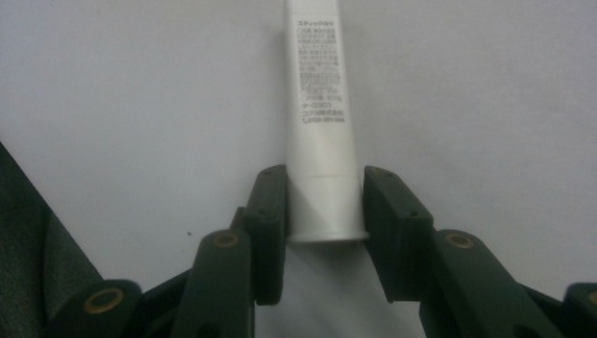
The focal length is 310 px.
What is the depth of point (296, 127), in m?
0.089
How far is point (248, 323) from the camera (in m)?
0.048
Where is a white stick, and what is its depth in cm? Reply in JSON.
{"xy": [317, 106], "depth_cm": 8.7}
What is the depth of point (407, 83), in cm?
12.4
